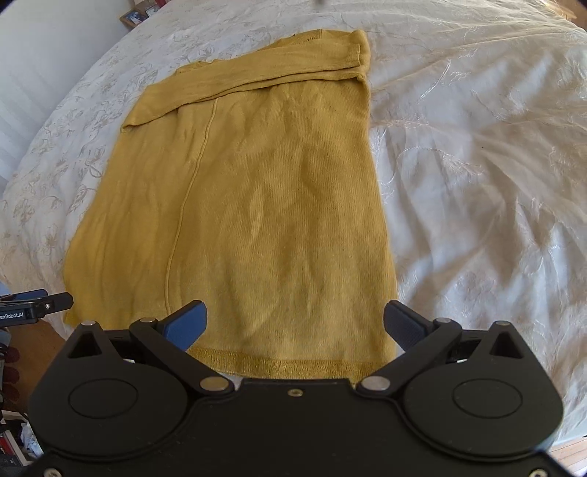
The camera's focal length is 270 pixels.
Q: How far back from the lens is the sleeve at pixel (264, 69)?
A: The camera is 339 millimetres from the sleeve at pixel (264, 69).
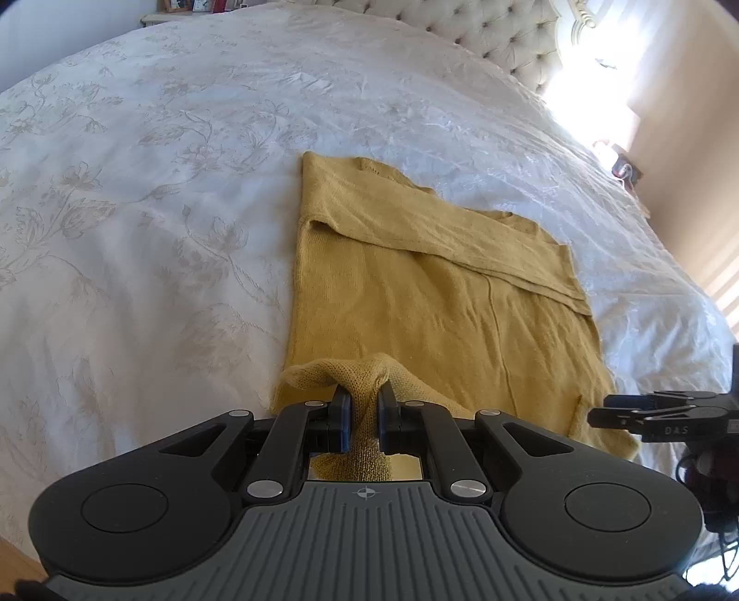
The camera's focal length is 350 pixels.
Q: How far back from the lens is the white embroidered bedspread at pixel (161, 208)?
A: The camera is 279 millimetres from the white embroidered bedspread at pixel (161, 208).
